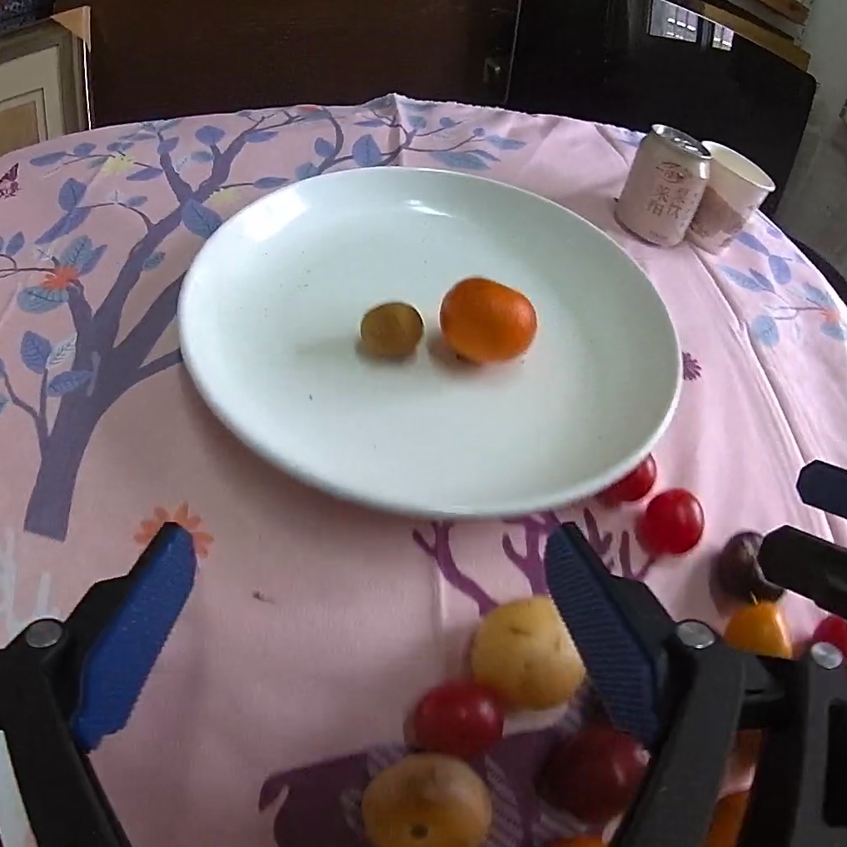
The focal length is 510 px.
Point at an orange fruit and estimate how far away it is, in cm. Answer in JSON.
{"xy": [489, 323], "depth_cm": 22.6}
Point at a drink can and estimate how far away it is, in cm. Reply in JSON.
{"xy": [669, 172], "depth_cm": 31.4}
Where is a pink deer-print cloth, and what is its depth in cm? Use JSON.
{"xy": [12, 424], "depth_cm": 21.5}
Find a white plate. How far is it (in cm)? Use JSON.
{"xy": [424, 435], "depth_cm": 22.3}
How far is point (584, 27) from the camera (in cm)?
77.3
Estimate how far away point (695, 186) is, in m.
0.313
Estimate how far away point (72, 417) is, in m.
0.221
